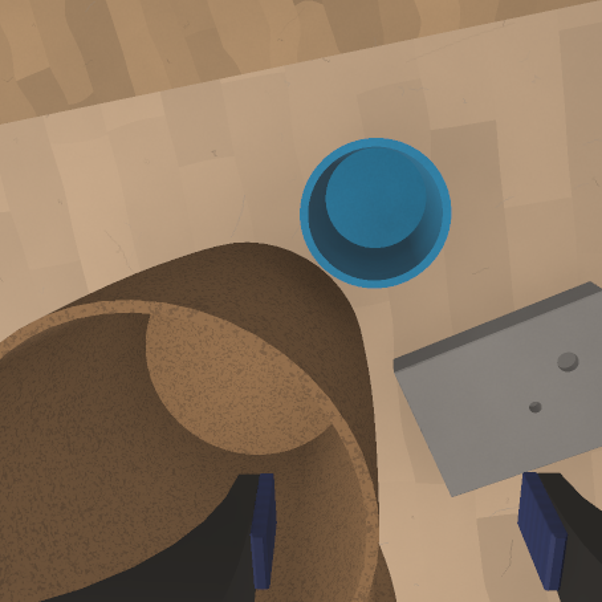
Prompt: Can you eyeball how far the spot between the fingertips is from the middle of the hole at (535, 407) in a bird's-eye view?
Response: Around 5.8 cm.

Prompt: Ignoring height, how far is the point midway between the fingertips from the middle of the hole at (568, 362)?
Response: Around 6.0 cm.

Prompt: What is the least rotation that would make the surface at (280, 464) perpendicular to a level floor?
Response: Around 5 degrees.

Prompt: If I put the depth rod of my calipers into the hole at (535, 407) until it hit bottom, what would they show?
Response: Around 0.5 cm.

